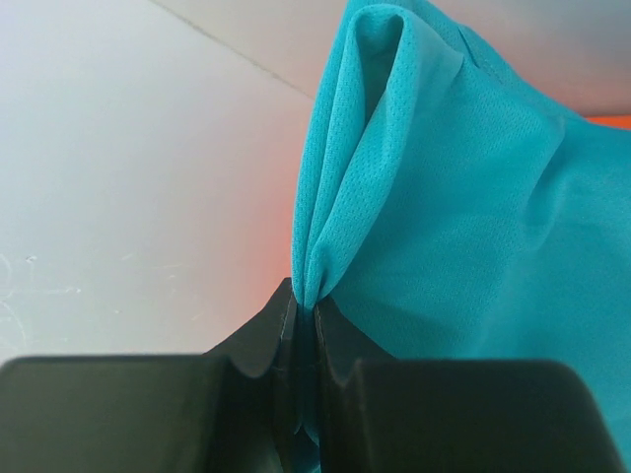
**Question:** Please identify which of the surface at column 114, row 155 and the surface at column 327, row 357 is nearest the camera.
**Answer:** The surface at column 327, row 357

**Question:** Guess how far the surface at column 225, row 23 is from the lens. Measure in inches.
**Answer:** 9.1 inches

**Question:** depth of the surface at column 452, row 242
Measure in inches.
**Answer:** 5.8 inches

**Question:** how far away is the surface at column 247, row 314 from the camera in this shot
Measure in inches.
**Answer:** 12.2 inches

**Question:** quick check: the surface at column 38, row 104 or the surface at column 291, row 313 closer to cam?
**Answer:** The surface at column 291, row 313

